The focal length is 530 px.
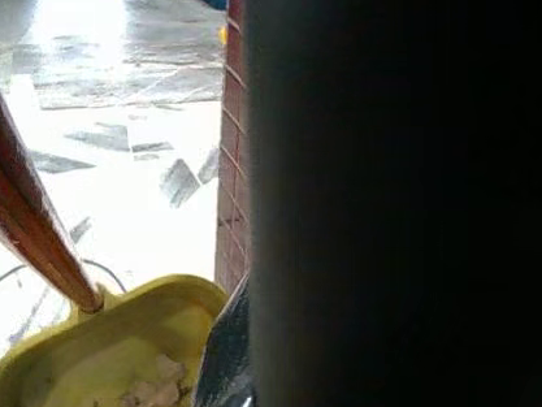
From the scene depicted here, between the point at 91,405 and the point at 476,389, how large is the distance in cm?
57.6

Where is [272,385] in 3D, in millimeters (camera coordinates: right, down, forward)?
(0, 24, 71)

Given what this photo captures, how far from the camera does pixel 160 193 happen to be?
1.35 metres

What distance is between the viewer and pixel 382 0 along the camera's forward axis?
0.05m

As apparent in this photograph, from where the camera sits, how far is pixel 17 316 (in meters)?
1.03

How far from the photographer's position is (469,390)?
0.06 meters

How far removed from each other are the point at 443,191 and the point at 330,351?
2.3 cm

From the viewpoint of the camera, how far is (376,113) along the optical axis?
0.174 ft

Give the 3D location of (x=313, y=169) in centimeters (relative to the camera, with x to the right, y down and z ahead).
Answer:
(0.5, -0.4, 5.7)

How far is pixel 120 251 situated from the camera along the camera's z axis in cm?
118.2

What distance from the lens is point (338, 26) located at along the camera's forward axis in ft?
0.17

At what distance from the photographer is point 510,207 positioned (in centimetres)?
5.3

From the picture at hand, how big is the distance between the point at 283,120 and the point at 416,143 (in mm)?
15

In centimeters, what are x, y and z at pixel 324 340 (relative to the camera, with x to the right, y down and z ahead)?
(0.6, 1.6, 6.2)

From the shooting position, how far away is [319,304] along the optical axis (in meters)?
0.06

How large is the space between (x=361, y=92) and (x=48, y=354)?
55.8 centimetres
